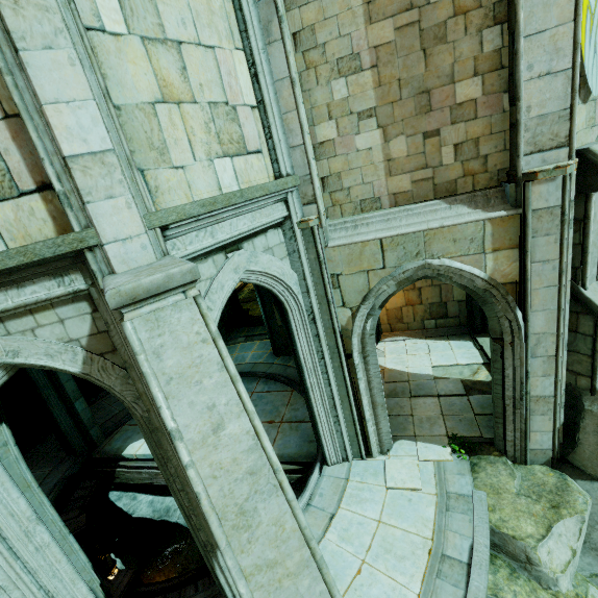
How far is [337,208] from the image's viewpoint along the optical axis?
703 cm

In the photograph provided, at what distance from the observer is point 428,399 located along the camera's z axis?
1019cm

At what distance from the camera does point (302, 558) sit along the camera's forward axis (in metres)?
3.22

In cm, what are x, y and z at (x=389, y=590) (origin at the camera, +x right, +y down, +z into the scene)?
(160, 520, 600)

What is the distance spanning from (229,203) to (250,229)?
0.73 meters

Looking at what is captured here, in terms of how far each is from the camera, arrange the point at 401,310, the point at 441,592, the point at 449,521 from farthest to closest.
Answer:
the point at 401,310, the point at 449,521, the point at 441,592

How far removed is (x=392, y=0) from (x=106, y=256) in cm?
607

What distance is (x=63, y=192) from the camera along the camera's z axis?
3579mm

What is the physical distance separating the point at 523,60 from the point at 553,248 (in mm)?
3001

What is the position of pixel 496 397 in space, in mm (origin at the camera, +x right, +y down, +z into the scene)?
(4426, 2212, 7616)

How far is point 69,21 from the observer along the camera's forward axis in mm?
3331

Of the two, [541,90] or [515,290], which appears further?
[515,290]

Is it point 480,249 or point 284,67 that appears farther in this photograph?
point 480,249

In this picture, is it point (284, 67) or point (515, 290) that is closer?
point (284, 67)

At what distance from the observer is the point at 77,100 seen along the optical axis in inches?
133

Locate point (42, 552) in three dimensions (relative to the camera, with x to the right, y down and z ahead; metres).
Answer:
(-4.26, 4.20, 5.41)

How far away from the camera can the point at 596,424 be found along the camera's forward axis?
6.95 metres

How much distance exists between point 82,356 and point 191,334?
210cm

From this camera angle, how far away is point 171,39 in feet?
14.9

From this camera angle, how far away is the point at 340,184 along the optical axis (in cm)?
683

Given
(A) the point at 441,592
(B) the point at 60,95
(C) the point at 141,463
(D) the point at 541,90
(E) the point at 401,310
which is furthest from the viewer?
(E) the point at 401,310

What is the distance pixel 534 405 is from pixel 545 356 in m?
1.20

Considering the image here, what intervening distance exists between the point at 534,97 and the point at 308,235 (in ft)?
13.7
